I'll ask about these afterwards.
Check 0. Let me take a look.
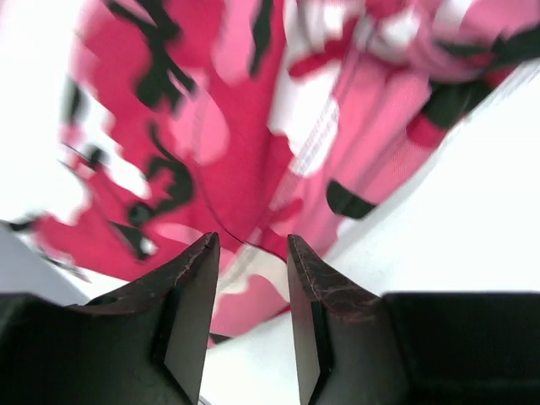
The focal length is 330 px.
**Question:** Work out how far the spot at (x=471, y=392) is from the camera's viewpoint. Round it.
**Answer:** Approx. 3 cm.

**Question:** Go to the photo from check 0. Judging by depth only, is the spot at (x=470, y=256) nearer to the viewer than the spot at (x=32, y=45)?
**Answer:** Yes.

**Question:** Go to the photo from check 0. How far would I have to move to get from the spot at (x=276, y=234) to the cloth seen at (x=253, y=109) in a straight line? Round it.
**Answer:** Approx. 8 cm.

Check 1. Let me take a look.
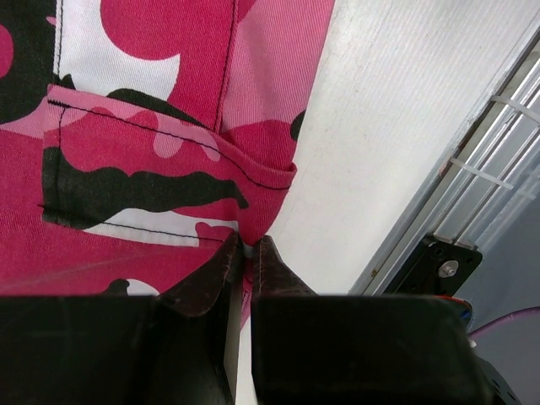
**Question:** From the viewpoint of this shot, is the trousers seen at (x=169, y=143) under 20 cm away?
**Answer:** Yes.

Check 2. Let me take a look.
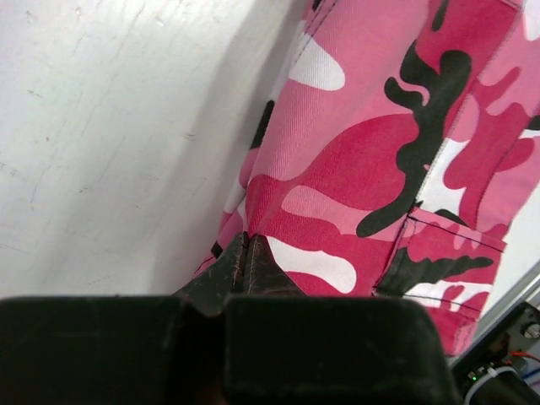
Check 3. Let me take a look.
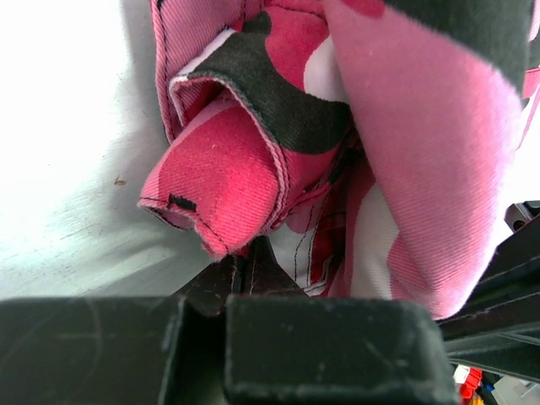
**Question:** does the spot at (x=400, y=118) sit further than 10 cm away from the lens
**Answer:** No.

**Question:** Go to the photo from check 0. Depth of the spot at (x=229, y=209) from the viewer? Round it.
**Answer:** Approx. 24 cm.

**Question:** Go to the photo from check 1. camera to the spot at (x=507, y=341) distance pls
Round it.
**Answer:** Approx. 39 cm.

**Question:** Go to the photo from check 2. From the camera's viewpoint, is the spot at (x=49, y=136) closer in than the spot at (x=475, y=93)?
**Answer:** Yes.

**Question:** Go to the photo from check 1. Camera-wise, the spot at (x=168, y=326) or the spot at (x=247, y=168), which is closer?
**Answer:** The spot at (x=168, y=326).

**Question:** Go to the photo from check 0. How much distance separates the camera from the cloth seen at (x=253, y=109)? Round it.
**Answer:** Approx. 21 cm.

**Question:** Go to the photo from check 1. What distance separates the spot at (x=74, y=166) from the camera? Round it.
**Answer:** Approx. 14 cm.

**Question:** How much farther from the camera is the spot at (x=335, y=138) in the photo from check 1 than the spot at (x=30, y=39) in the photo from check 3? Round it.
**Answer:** 15 cm.

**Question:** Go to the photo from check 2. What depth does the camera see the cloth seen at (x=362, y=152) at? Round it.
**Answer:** Approx. 18 cm.

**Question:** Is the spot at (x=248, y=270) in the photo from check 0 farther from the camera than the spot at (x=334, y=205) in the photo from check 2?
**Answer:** Yes.

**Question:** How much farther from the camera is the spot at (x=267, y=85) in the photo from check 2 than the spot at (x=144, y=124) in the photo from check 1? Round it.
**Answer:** 4 cm.

